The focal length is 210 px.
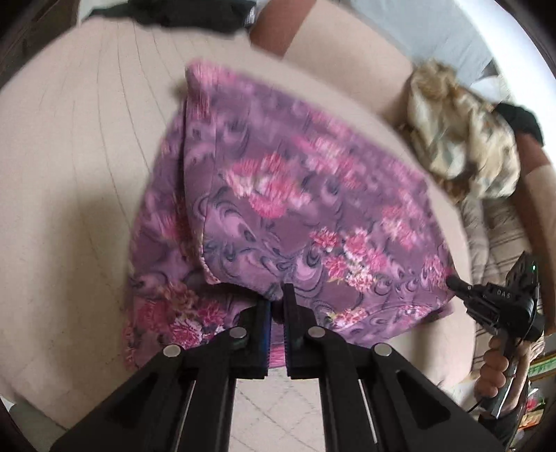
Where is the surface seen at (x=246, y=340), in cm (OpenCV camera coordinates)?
(-1.1, 4.0, 7.2)

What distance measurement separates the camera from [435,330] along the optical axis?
0.900ft

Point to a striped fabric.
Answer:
[500,229]

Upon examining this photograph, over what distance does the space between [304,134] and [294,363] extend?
25.7 centimetres

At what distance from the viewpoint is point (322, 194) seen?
0.223m

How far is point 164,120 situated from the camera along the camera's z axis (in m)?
0.165

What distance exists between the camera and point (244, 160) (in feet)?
0.618

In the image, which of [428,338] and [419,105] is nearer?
[428,338]

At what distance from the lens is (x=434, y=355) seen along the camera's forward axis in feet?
0.837

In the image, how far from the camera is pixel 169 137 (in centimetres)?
16.2

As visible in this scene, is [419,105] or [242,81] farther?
[419,105]

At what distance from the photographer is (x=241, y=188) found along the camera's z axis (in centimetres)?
17.6

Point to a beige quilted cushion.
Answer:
[76, 167]

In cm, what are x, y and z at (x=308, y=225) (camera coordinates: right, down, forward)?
(2.9, -0.6, 19.6)

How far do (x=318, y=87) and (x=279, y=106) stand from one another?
0.608 ft

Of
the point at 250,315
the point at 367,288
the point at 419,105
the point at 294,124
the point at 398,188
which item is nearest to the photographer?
the point at 250,315

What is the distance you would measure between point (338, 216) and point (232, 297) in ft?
0.456

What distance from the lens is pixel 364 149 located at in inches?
12.33

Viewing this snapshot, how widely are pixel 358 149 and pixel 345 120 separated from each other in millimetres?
79
